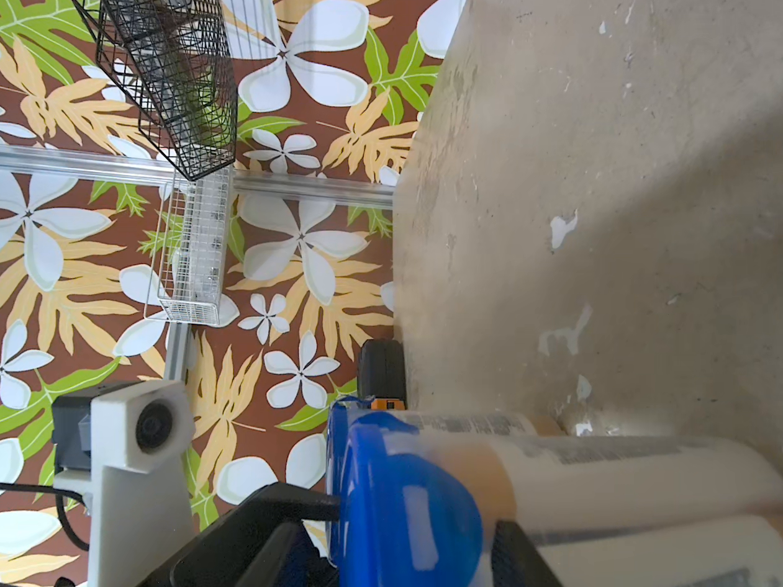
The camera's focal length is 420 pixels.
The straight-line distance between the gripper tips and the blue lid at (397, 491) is 0.012 m.
